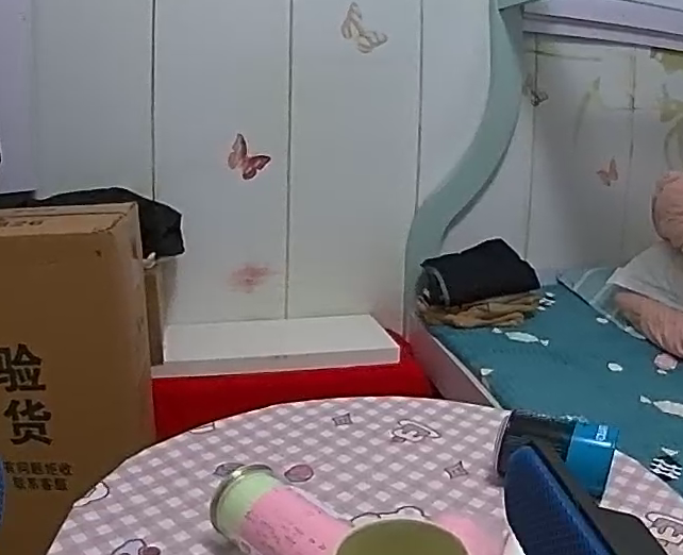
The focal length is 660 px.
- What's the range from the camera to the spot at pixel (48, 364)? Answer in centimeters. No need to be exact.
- Approximately 117 cm
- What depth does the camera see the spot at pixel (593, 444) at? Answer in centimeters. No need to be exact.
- Approximately 55 cm
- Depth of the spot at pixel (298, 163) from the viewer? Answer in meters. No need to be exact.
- Approximately 1.91 m
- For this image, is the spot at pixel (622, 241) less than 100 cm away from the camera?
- No
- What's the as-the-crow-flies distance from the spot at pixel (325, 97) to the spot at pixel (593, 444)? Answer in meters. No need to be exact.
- Approximately 1.52 m
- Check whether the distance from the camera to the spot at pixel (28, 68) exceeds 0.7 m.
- Yes
